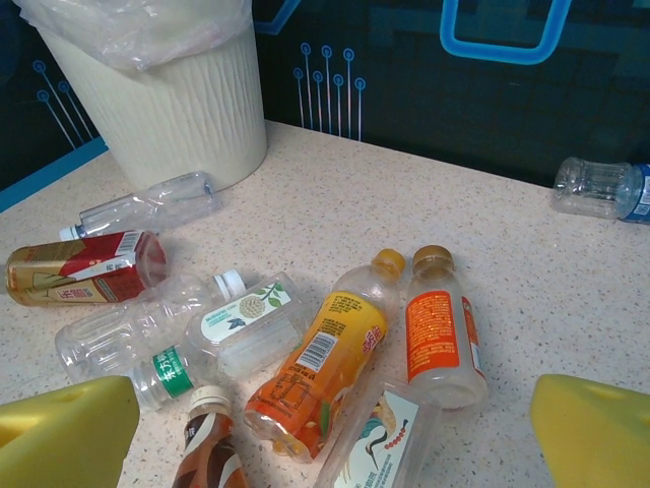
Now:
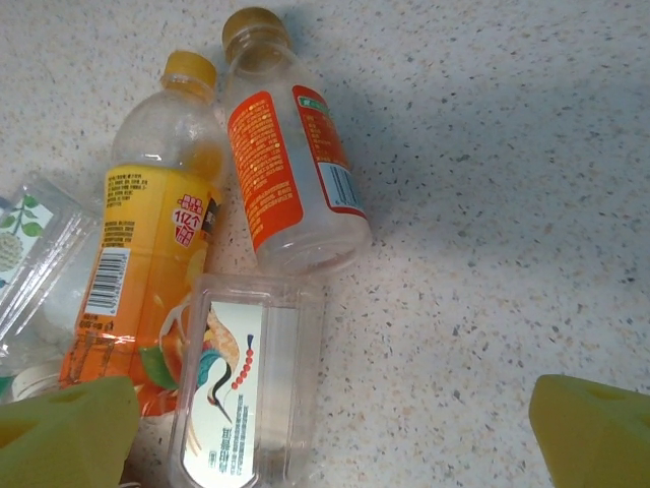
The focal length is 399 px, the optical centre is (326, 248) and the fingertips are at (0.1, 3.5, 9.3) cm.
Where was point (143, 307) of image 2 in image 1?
[333, 377]
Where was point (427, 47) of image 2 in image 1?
[534, 310]
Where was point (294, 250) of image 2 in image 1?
[443, 383]
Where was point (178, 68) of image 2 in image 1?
[388, 257]
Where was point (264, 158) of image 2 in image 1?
[439, 325]
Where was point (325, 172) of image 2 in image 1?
[473, 348]
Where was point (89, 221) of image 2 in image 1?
[307, 312]
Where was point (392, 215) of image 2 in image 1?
[491, 400]
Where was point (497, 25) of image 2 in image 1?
[581, 316]
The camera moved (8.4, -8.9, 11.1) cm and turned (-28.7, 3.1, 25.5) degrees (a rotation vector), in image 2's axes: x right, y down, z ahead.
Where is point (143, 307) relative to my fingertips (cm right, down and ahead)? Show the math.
Same point in image 1: (333, 377)
Lens distortion: small
Without the rotation = (333, 377) rotated by (28.7, -3.1, -25.5) degrees = (321, 168)
Shift in x = 321 - 143 = 178 px
Pixels from centre = 321 - 326 = -5 px
Depth = (focal length * move right - pixels from centre * move ahead) / shift = (399 * 8.4 - (-5) * 11.1) / 178 = (3351.6 - (-55.5)) / 178 = 3407.1 / 178 = 19.1 cm
Right of the camera = (x - centre x) * depth / focal length = (143 - 326) * 19.1 / 399 = -8.8 cm
Down from the camera = (y - centre y) * depth / focal length = (307 - 248) * 19.1 / 399 = 2.8 cm
From the fingertips = (right, down, depth) - fingertips = (-8.8, 2.8, 19.1) - (0.1, 3.5, 9.3) = (-8.9, -0.7, 9.8) cm
Would closing now pinch that exact spot? no
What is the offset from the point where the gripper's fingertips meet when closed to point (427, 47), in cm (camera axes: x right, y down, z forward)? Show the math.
Same point in image 1: (534, 310)
Lens distortion: small
Without the rotation = (534, 310) rotated by (28.7, -3.1, -25.5) degrees = (488, 9)
Shift in x = 488 - 427 = 61 px
Pixels from centre = 488 - 326 = 162 px
Depth = (focal length * move right - pixels from centre * move ahead) / shift = (399 * 8.4 - 162 * 11.1) / 61 = (3351.6 - 1798.2) / 61 = 1553.4 / 61 = 25.5 cm
Right of the camera = (x - centre x) * depth / focal length = (427 - 326) * 25.5 / 399 = 6.5 cm
Down from the camera = (y - centre y) * depth / focal length = (47 - 248) * 25.5 / 399 = -12.8 cm
From the fingertips = (right, down, depth) - fingertips = (6.5, -12.8, 25.5) - (0.1, 3.5, 9.3) = (6.4, -16.3, 16.2) cm
Would closing now pinch that exact spot? no
